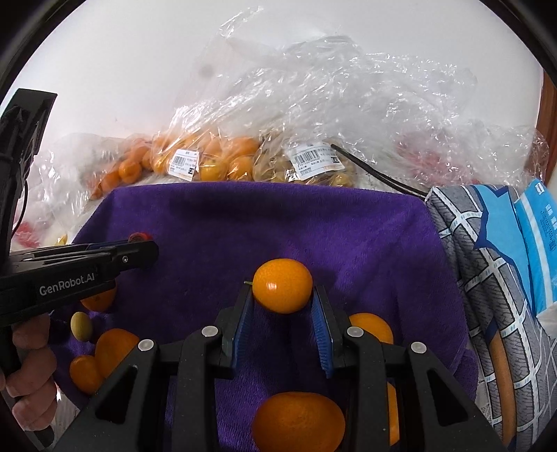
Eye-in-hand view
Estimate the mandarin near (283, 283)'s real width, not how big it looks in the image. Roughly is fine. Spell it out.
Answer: Three centimetres.
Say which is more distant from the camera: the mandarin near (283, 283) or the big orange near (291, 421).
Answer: The mandarin.
